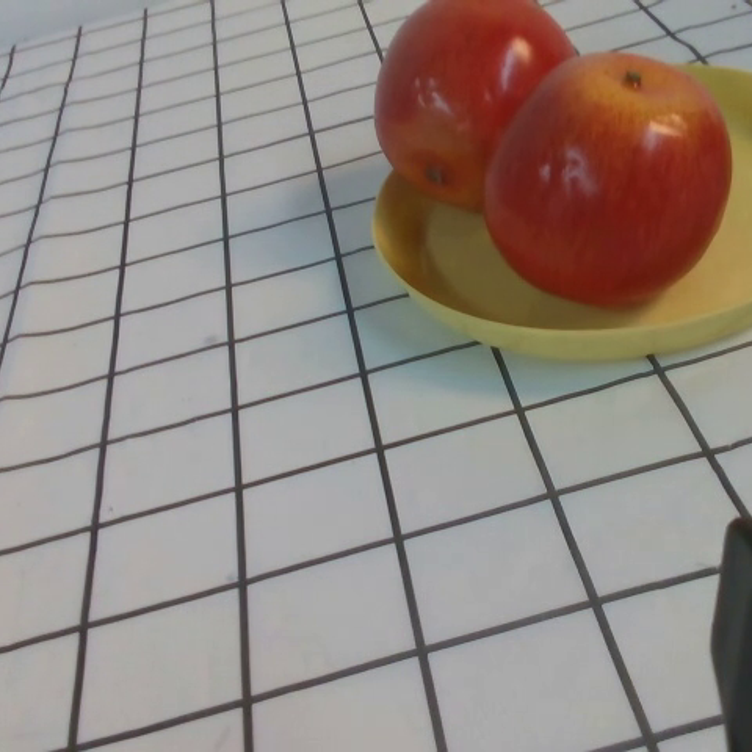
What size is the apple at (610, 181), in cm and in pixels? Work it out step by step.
Actual size ≈ 8.0 cm
Endpoints: (555, 294), (669, 65)
Size in the image = √((669 − 555)² + (294 − 65)²) = 256 px
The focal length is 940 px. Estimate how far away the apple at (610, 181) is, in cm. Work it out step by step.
Distance = focal length × actual size ÷ size in the image = 940 × 8.0 ÷ 256 = 29.4 cm
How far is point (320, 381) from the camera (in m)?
0.343
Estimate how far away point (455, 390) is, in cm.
32.5
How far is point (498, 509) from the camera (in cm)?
28.4
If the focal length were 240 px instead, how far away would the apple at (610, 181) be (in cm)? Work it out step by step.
Distance = focal length × actual size ÷ size in the image = 240 × 8.0 ÷ 256 = 7.5 cm
